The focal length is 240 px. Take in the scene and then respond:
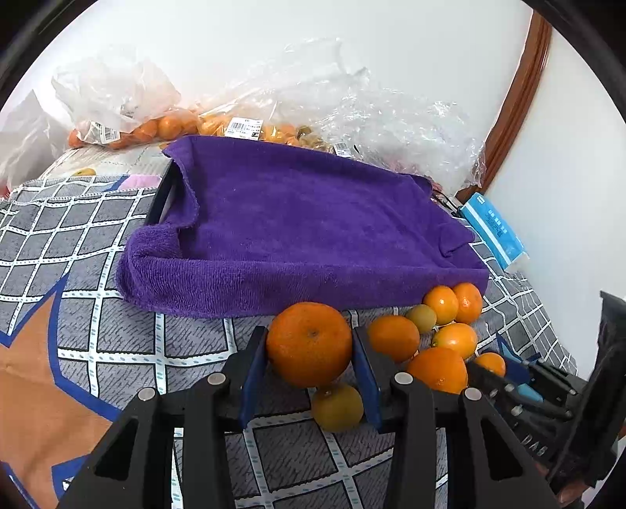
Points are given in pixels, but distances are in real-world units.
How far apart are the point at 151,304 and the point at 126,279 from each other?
0.02 meters

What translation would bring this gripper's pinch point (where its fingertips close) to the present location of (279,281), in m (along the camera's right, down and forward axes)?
(-0.015, -0.030, -0.002)

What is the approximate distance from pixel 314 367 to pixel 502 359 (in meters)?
0.17

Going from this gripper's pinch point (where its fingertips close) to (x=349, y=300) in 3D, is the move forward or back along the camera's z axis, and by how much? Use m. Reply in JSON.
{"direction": "forward", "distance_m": 0.025}

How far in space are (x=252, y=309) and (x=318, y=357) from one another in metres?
0.05

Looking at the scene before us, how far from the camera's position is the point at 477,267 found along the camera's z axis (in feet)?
0.76

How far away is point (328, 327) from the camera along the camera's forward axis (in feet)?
0.34

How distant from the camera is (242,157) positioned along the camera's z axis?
248mm

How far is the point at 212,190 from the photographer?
21.0cm

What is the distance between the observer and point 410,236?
0.27 metres

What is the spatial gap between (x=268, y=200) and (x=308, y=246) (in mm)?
69

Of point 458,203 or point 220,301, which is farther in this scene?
point 458,203

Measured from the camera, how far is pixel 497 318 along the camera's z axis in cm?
22.1

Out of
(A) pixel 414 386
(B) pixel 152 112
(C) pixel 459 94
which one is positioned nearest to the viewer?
(A) pixel 414 386

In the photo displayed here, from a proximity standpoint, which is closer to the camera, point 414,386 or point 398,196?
point 414,386

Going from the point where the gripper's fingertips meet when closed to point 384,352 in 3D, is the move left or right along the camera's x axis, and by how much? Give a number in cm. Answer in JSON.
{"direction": "right", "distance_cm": 4.6}

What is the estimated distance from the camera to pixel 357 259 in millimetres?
204

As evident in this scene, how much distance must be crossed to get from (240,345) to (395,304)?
0.391 feet

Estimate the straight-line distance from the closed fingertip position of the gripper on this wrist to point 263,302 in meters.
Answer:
0.03

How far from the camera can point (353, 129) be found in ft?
1.08

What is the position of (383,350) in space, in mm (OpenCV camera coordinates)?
(45, 47, 134)

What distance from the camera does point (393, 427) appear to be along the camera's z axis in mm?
61

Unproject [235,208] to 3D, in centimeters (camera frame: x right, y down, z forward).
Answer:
(-6.5, -5.6, 20.1)

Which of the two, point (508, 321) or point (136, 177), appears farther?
point (508, 321)

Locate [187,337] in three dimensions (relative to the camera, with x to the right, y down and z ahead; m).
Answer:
(-0.067, 0.036, 0.116)

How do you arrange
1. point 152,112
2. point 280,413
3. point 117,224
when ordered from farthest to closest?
point 152,112
point 117,224
point 280,413

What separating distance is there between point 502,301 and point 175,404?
0.35m
